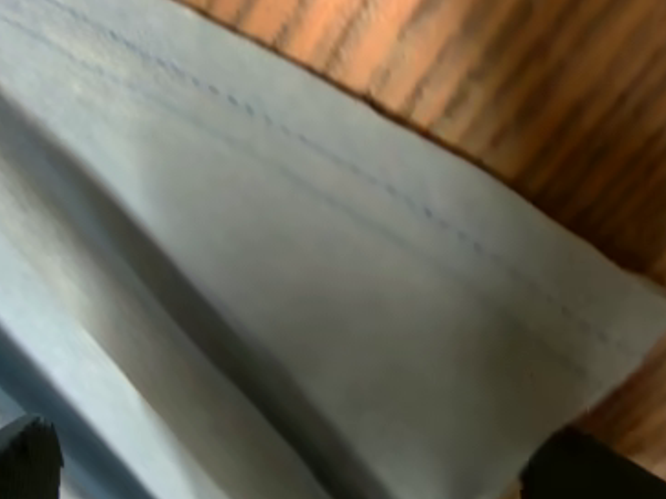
Operator: Relative to my gripper, is the grey garment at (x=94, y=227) on the left or the right?
Robot: For the grey garment, it's left.
Operator: How far is it, along the gripper's heading, from the fingertips to the grey garment?
Robot: Close to 24 millimeters.
Operator: wrist view, how much up or down to line the jaws with the grey garment?
Robot: A correction of 28 millimeters up.
